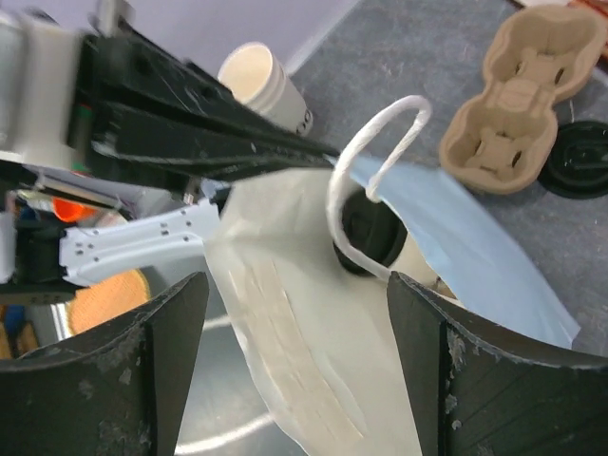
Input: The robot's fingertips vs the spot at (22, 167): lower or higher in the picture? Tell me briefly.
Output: In the picture, the robot's fingertips appear lower than the spot at (22, 167).
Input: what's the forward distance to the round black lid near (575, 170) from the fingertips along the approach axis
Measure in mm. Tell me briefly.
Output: Around 218 mm forward.
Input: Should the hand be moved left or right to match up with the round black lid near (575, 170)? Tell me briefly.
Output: Pretty sure it's right.
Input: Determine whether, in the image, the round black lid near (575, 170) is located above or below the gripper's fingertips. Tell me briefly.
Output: The round black lid near (575, 170) appears above the gripper's fingertips in the image.
